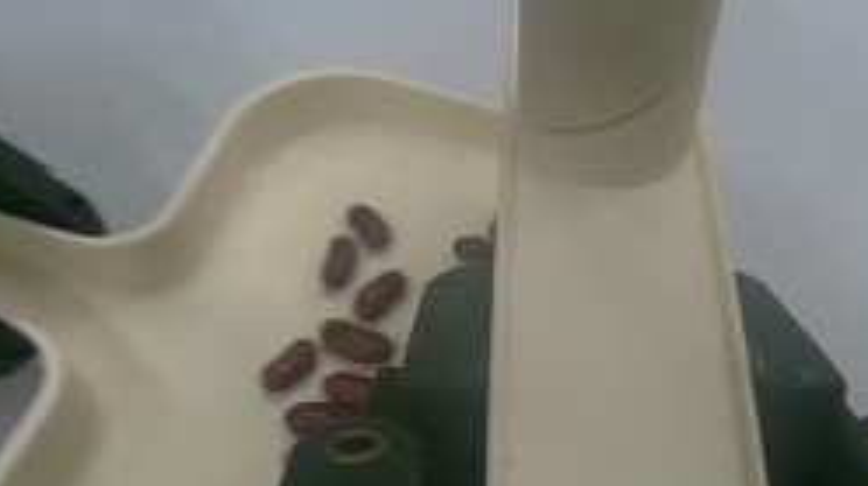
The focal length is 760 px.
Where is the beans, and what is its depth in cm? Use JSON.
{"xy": [355, 340], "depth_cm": 18.1}
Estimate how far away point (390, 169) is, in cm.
21.5
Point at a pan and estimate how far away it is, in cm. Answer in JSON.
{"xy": [145, 351], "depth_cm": 17.9}
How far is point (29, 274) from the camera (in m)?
0.169
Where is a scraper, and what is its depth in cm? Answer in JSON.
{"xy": [617, 438], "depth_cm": 7.5}
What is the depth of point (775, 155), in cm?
22.6
